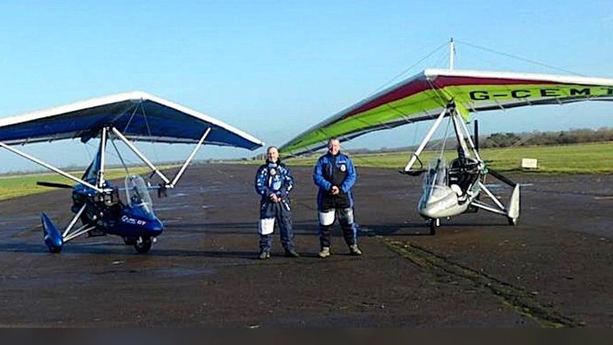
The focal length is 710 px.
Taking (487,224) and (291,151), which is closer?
(487,224)

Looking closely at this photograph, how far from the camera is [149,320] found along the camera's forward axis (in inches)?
277

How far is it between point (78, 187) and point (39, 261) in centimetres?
192

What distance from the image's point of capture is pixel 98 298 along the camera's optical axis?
339 inches

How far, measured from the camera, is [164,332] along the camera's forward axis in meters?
5.84

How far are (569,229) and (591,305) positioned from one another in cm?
683

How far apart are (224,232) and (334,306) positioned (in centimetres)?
893

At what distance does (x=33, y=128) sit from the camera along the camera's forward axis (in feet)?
42.8

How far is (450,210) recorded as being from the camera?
43.6 feet

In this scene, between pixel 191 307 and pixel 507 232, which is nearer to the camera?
pixel 191 307

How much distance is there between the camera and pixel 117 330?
6262 mm

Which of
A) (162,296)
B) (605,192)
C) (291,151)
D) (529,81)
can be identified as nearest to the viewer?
(162,296)

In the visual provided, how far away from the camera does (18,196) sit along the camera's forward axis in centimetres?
4800

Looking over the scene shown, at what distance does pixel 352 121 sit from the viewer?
51.3 ft

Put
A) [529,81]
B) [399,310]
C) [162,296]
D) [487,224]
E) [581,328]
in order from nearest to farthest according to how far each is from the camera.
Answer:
1. [581,328]
2. [399,310]
3. [162,296]
4. [529,81]
5. [487,224]

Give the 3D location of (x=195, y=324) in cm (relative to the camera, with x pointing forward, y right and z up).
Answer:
(674, -106, -145)

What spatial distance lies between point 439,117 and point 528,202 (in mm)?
7390

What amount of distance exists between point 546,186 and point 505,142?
461 centimetres

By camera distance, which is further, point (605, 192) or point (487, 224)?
point (605, 192)

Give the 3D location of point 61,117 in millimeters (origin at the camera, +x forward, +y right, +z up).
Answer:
(11945, -4136, 934)

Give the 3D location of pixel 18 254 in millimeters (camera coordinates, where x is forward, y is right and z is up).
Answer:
(13898, -5664, -1618)

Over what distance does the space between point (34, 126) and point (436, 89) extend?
744cm

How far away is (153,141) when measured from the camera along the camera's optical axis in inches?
645
